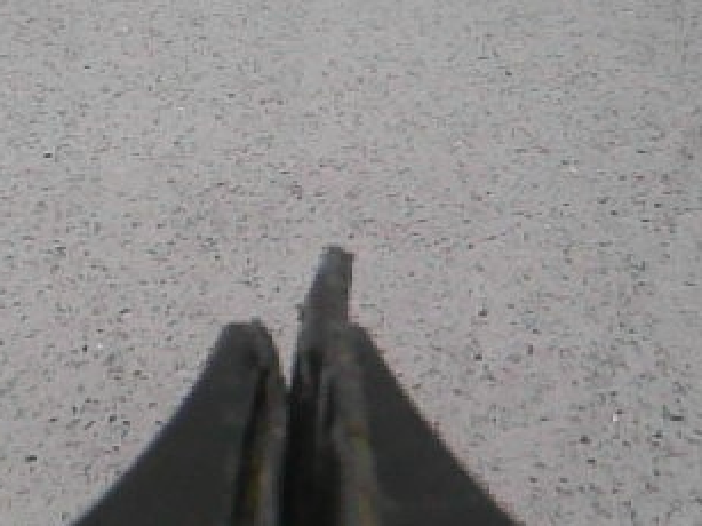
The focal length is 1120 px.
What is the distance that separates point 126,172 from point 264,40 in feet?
0.37

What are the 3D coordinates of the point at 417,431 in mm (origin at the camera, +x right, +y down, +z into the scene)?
(6, 14, 98)

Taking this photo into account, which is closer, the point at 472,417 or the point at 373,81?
the point at 472,417

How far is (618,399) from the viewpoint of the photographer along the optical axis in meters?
0.34

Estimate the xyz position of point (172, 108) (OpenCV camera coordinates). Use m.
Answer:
(-0.072, -0.062, 0.448)

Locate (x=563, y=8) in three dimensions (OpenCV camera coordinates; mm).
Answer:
(101, -121, 528)

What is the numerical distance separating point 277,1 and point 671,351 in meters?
0.26

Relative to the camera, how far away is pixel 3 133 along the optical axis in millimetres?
429

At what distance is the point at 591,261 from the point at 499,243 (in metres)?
0.03

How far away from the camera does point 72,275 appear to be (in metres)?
0.37

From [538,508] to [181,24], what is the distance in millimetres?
288

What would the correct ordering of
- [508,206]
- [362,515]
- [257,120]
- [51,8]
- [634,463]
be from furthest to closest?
[51,8], [257,120], [508,206], [634,463], [362,515]

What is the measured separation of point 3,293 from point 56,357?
0.04m

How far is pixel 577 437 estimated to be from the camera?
327 mm

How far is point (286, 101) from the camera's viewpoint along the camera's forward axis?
0.46m

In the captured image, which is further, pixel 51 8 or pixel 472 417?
pixel 51 8

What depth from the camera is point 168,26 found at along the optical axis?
499 mm

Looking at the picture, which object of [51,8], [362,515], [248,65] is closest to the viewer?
[362,515]

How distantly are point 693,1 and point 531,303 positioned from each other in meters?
0.24

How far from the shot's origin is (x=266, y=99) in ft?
1.50

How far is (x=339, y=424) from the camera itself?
0.10 m

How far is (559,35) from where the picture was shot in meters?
0.51
